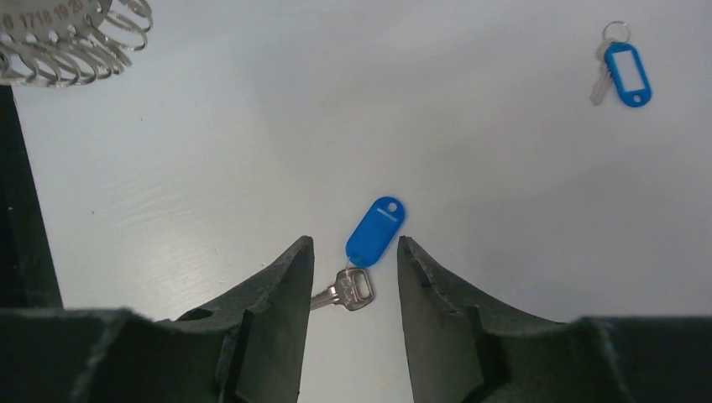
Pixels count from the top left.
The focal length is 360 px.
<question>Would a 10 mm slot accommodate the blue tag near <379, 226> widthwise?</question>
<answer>No.</answer>
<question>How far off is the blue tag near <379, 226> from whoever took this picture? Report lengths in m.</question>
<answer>I'd estimate 0.224 m.</answer>
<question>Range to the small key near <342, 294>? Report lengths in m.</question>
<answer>Roughly 0.215 m from the viewpoint.</answer>
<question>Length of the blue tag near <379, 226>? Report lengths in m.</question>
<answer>Best guess, 0.048 m.</answer>
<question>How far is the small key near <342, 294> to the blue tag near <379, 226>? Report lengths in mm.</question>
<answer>Around 47 mm.</answer>
